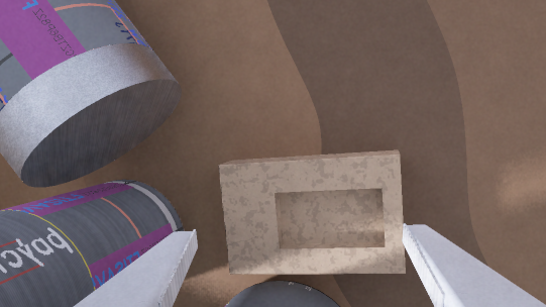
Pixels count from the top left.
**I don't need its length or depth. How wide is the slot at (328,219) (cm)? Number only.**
2.2

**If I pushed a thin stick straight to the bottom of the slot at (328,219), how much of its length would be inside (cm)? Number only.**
0.6

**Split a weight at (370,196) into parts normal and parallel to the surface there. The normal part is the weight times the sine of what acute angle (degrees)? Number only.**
90

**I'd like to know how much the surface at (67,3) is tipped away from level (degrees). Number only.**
56

